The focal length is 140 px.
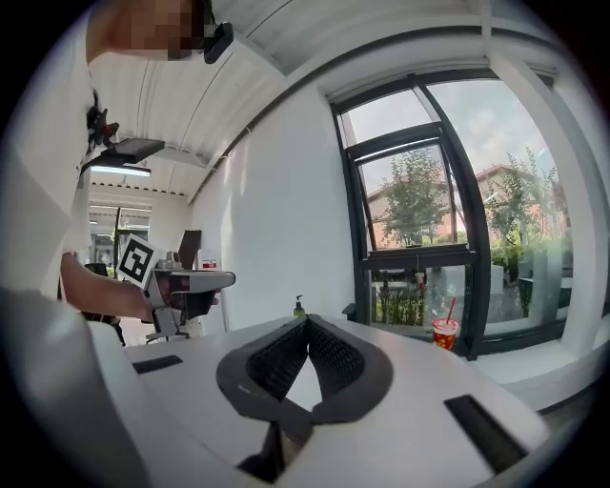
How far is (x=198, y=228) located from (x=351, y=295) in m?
3.04

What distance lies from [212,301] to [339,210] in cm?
76.8

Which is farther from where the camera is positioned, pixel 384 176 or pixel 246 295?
pixel 246 295

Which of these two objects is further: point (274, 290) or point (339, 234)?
point (274, 290)

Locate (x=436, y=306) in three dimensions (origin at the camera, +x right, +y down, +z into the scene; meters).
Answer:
(0.872, 0.411, 0.744)

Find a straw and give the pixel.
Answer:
[451, 311]

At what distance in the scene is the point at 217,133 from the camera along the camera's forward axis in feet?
4.75

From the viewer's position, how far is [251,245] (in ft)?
4.08

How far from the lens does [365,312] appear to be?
0.97 metres

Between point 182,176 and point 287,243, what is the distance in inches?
117.58

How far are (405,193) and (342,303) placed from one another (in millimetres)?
817

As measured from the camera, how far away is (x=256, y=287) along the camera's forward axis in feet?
3.89

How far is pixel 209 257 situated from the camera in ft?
5.35

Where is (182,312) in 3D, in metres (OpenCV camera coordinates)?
(-0.223, 0.117, 0.194)

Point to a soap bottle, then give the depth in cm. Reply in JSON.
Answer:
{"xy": [298, 306], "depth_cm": 70.9}

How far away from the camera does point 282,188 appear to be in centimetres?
102.4

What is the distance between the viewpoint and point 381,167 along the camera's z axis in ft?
2.98

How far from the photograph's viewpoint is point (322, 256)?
80.6 cm
